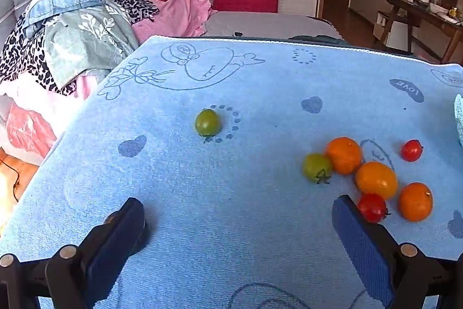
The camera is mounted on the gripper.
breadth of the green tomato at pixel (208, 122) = 0.029 m
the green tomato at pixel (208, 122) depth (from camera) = 0.268 m
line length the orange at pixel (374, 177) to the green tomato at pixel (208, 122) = 0.179 m
